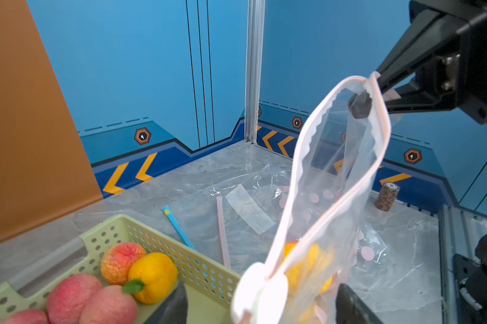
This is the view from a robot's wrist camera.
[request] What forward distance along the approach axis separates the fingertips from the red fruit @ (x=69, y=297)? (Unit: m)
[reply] about 0.112 m
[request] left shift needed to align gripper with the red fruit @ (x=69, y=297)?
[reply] yes
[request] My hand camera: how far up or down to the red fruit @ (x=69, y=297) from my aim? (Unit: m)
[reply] 0.163 m down
